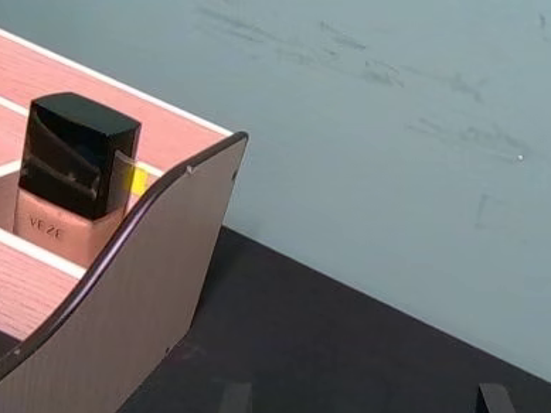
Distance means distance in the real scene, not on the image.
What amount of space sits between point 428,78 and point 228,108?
0.541ft

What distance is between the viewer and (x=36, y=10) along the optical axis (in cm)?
50.9

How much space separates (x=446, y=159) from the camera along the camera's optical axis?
16.34 inches

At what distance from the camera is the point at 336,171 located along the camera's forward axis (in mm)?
452

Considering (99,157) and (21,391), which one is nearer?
(21,391)

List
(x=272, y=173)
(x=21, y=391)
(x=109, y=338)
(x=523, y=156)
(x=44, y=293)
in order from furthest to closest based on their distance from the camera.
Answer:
(x=272, y=173)
(x=523, y=156)
(x=109, y=338)
(x=44, y=293)
(x=21, y=391)

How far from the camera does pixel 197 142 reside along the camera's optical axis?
0.30 m

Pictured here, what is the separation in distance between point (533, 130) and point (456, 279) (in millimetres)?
134

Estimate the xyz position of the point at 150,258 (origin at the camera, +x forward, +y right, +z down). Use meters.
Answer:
(0.247, -0.053, 0.022)

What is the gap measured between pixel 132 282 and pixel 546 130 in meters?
0.30

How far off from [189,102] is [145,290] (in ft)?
0.85

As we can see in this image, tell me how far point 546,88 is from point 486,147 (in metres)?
0.06

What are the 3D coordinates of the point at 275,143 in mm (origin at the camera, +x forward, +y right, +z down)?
(465, 1, -52)

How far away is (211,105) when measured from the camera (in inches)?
18.69

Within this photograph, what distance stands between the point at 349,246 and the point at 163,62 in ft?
0.71

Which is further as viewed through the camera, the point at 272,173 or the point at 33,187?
the point at 272,173

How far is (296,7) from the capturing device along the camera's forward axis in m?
0.42

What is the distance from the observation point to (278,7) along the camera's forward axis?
1.400 feet

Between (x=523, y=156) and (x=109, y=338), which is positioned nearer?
(x=109, y=338)

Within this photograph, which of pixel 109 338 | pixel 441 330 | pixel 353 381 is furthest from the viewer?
pixel 441 330

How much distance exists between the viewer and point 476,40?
380 millimetres

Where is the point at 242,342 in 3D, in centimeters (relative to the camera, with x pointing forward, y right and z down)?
(36.6, -2.1, 8.9)

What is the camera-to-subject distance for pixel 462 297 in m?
0.45
